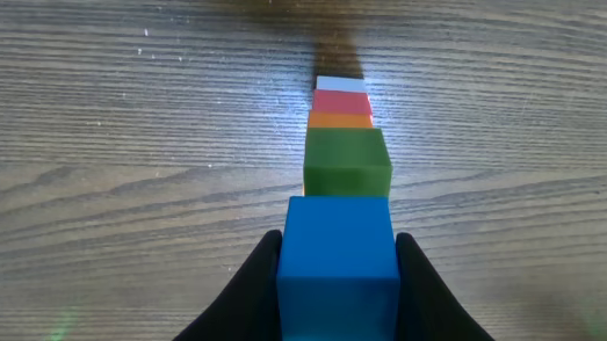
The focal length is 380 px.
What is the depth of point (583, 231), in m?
0.258
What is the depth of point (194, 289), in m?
0.270
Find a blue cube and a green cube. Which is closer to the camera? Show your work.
Blue cube: pixel (339, 273), depth ≈ 7.9 cm
Green cube: pixel (346, 157), depth ≈ 12.0 cm
Depths: 7.9 < 12.0
Answer: blue cube
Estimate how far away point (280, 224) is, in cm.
24.7
